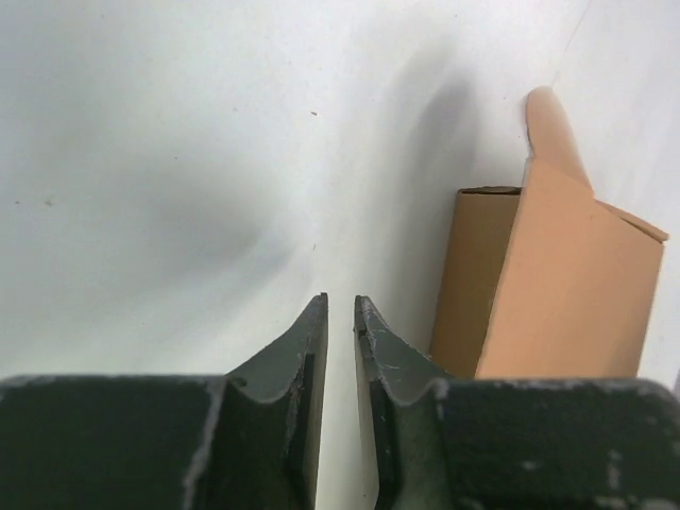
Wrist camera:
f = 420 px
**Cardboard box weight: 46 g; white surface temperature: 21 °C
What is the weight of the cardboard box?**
46 g

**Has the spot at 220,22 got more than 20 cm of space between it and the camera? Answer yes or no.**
No

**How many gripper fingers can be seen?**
two

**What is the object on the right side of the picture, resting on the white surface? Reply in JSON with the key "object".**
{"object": "cardboard box"}

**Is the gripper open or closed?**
The gripper is slightly open, with a narrow gap between its fingers.

